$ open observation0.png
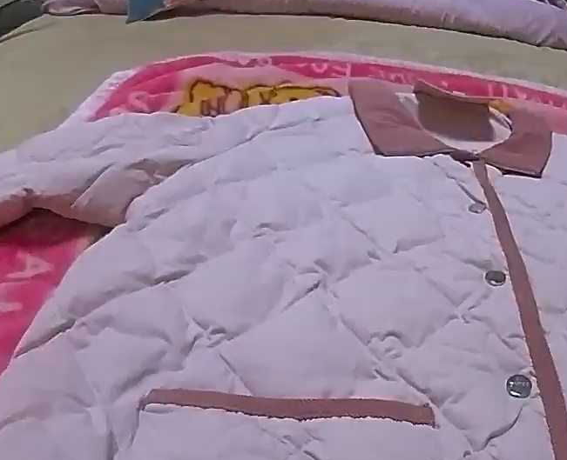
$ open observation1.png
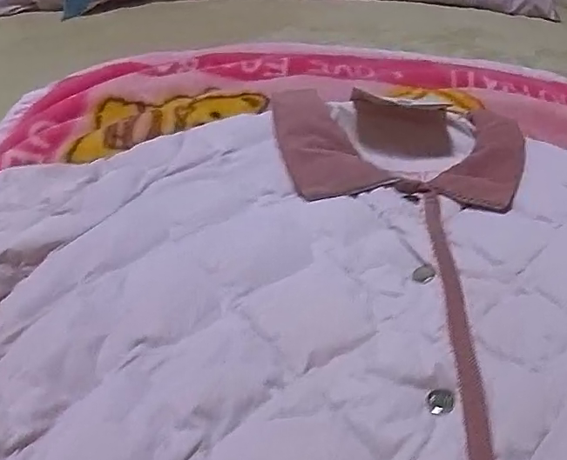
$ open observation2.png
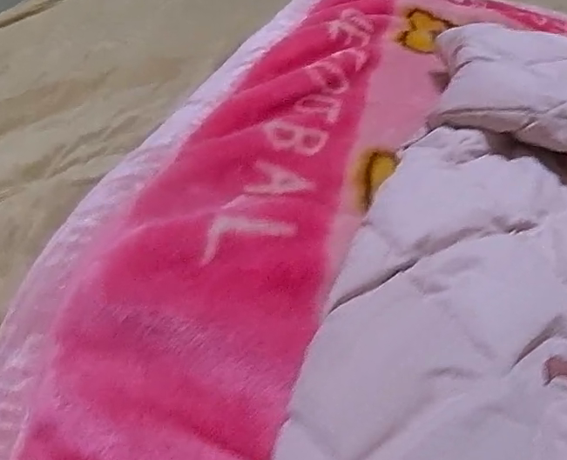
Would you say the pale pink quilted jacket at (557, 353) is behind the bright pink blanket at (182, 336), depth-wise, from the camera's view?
nope

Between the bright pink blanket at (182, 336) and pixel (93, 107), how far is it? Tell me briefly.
approx 13.3 inches

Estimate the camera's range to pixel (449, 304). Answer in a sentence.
The camera is 7.8 inches from pixel (449, 304).

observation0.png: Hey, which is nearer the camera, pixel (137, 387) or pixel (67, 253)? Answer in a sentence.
Pixel (137, 387) is closer.

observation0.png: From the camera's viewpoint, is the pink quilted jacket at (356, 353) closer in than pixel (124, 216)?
yep

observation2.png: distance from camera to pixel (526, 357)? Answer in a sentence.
I'd say 7.0 inches.

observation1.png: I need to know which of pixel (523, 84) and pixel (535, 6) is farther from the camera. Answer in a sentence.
Pixel (535, 6) is the farther one.

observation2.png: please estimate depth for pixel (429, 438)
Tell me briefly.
Roughly 5.3 inches.

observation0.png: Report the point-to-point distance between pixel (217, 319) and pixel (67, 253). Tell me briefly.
Roughly 7.0 inches.

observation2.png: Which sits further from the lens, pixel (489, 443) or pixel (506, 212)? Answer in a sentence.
That's pixel (506, 212).

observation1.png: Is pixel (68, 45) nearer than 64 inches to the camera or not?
yep

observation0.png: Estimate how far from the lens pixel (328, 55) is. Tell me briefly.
34.7 inches, roughly.

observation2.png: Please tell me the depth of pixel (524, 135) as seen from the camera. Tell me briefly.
Maybe 11.6 inches.

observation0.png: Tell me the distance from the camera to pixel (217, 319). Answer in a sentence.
The depth is 11.8 inches.

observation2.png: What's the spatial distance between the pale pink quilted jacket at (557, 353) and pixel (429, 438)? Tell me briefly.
Close to 3.2 inches.

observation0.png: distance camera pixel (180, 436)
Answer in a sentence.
I'd say 9.1 inches.

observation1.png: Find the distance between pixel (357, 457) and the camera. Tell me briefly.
Approximately 8.7 inches.

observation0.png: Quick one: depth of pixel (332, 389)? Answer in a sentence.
It's about 10.0 inches away.

